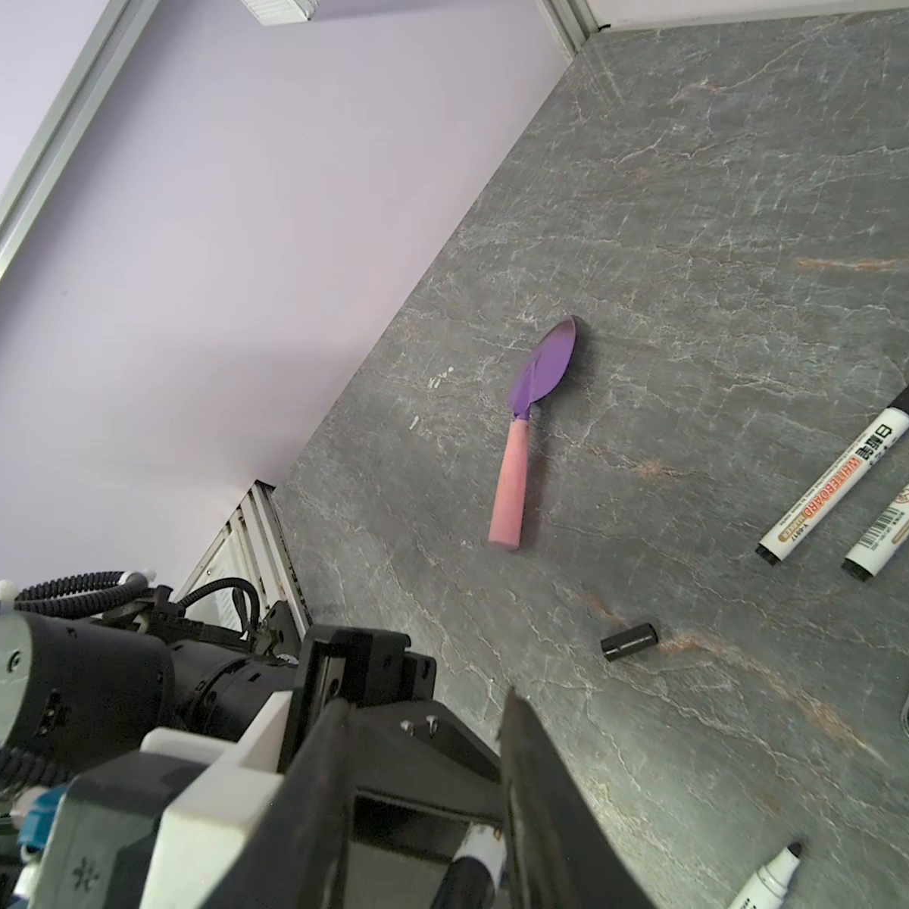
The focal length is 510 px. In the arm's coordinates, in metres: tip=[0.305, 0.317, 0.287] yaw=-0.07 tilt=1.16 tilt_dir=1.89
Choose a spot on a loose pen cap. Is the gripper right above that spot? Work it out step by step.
Loose pen cap: pixel (630, 642)
Spot straight below the gripper: (756, 765)
Offset right in the picture ≈ -0.050 m
Offset up in the picture ≈ 0.063 m
Picture right, in the arm's axes = (cos(yaw), sin(yaw)) = (cos(-0.07), sin(-0.07)) = (0.998, -0.070)
Picture up, in the arm's axes = (-sin(yaw), cos(yaw)) = (0.070, 0.998)
Move = offset right * picture right + offset up * picture up = -0.050 * (0.998, -0.070) + 0.063 * (0.070, 0.998) = (-0.045, 0.066) m
Goal = tip + move = (0.305, 0.317) + (-0.045, 0.066) = (0.260, 0.383) m
Length of the move = sqrt((-0.045)^2 + 0.066^2) = 0.080 m
Lined up (within 0.02 m)? 0.080 >= 0.02, so no
